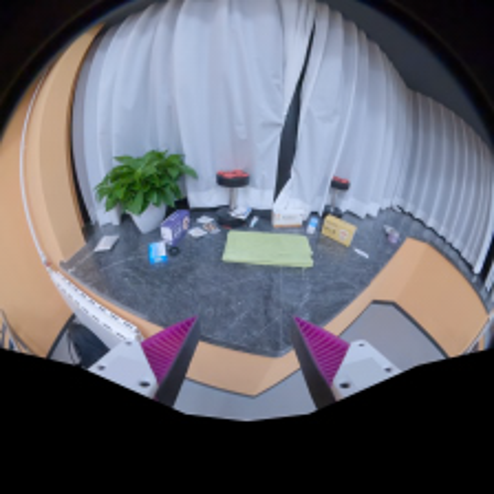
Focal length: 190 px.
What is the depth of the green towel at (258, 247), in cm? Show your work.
Physical span ≈ 37.2 cm
Endpoints: (226, 246), (311, 251)
Span in the image = sqrt((311 - 226)^2 + (251 - 246)^2) = 85 px
Distance from the camera = focal length * physical span / span in the image = 190 * 37.2 / 85 = 83.2 cm
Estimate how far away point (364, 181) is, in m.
1.09
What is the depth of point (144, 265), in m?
0.69
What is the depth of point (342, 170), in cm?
104.7
